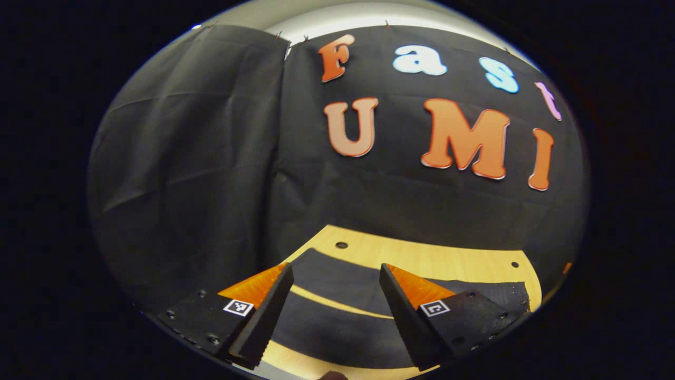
Quick one: depth of the spot at pixel (204, 122) in inches? No need to be exact.
=> 20 inches
What's the depth of the spot at pixel (271, 85) in this frame in inches? No need to be exact.
=> 29 inches
Find the distance between the spot at pixel (403, 174) and the camera. Give it in inches. No need to be exact.
=> 26 inches
At what distance from the camera does the spot at pixel (303, 126) appear in inches? No need to be exact.
=> 33 inches
does the spot at pixel (427, 307) sit closer to the lens than the spot at pixel (302, 79) does
Return a boolean.
=> true
Estimate the real-world distance between the spot at pixel (302, 79) and the spot at pixel (303, 126). Give it in inches. No need to be exact.
=> 13 inches
How far away from the viewer does the spot at pixel (336, 234) sit in inches? No need to be exact.
=> 31 inches
